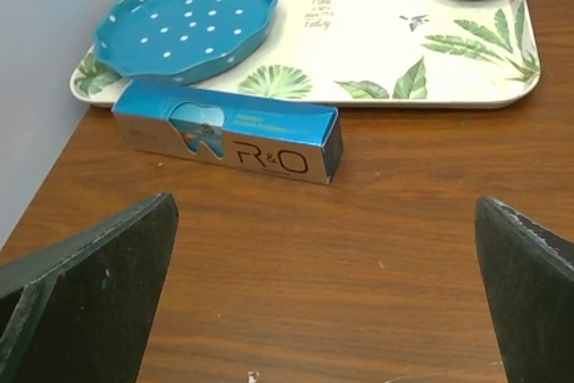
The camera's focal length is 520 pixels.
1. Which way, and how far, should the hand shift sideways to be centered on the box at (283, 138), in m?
0.041 left
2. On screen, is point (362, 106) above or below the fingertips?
above
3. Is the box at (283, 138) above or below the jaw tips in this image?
above
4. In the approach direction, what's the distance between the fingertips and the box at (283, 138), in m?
0.168
